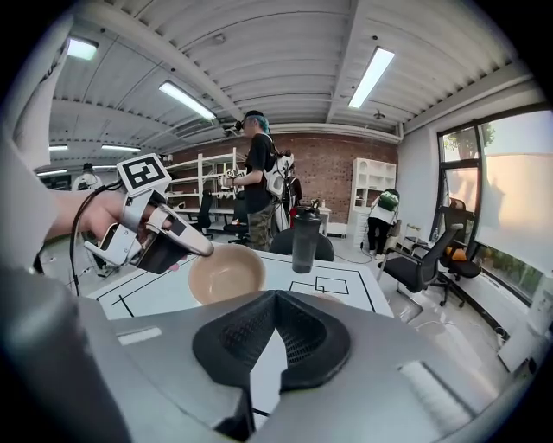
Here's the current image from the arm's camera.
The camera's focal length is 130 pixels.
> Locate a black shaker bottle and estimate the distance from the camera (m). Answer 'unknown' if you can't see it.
(304, 240), 0.385 meters
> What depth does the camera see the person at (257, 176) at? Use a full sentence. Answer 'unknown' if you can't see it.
The scene depth at the person at (257, 176) is 0.891 meters.
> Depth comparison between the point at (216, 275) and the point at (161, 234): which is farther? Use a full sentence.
Of the point at (216, 275) and the point at (161, 234), the more remote from the camera is the point at (216, 275).
